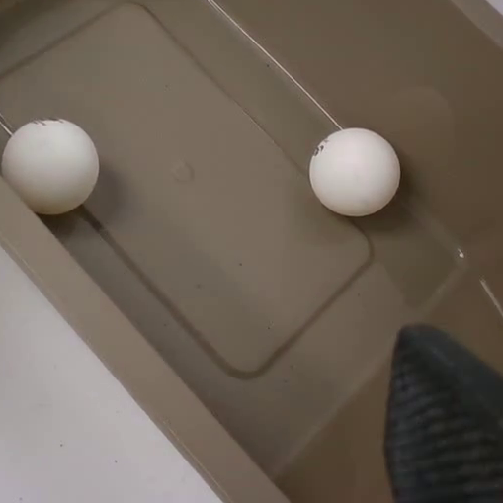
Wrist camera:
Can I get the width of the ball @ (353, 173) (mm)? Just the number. 39
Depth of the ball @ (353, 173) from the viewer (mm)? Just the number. 394
